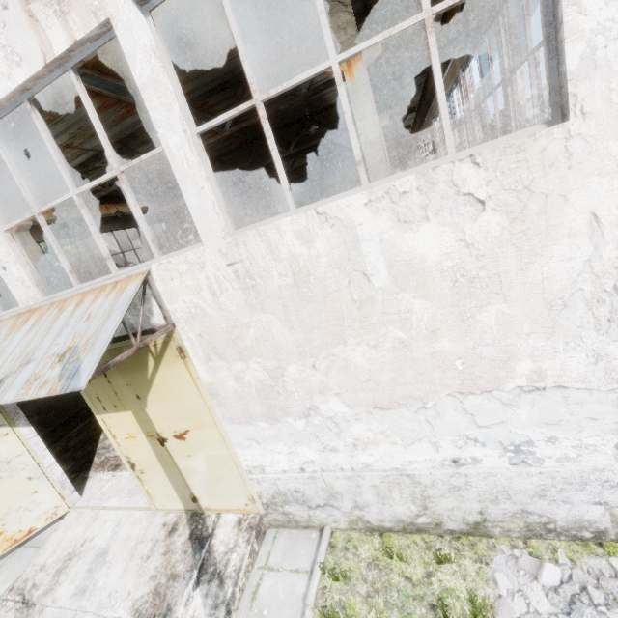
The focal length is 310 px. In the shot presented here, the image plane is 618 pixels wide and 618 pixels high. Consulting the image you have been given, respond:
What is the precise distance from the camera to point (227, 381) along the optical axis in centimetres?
494

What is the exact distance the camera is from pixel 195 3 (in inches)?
252

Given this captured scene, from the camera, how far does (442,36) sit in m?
10.7

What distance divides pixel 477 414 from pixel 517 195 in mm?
2693

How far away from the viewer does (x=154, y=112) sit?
12.1 feet

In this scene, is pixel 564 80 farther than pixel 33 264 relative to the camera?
No

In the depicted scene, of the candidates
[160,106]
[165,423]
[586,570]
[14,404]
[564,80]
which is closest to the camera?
[564,80]

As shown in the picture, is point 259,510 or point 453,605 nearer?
point 453,605

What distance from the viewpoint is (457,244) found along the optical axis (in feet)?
11.1

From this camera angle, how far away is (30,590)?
634 centimetres

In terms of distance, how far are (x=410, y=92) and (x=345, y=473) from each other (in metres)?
20.4

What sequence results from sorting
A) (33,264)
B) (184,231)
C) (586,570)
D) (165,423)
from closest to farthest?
(586,570) → (165,423) → (33,264) → (184,231)

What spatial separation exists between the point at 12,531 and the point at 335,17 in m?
12.6

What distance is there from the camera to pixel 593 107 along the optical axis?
2705 mm

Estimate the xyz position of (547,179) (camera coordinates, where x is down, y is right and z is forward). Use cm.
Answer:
(-125, 229, 297)

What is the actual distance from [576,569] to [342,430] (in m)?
3.46

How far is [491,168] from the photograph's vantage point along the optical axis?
3.05m

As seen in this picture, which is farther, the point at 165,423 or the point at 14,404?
the point at 14,404

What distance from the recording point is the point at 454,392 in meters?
4.01

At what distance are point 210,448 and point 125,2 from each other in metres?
6.28

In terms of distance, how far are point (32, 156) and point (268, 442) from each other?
12611mm

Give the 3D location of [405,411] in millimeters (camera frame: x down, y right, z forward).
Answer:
(1433, 1338, 4305)

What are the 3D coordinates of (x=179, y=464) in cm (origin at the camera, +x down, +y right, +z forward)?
(304, -253, 602)
